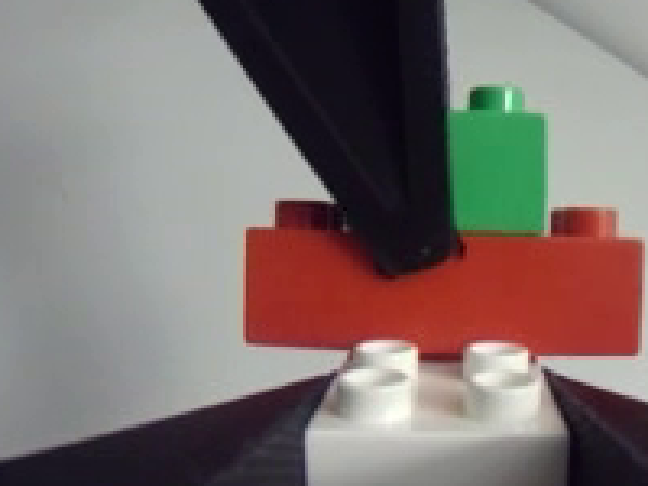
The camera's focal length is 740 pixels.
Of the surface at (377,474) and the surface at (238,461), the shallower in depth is the surface at (238,461).
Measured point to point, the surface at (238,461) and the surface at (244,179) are 36.6 centimetres apart.
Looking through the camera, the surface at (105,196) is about 38.8 centimetres away.
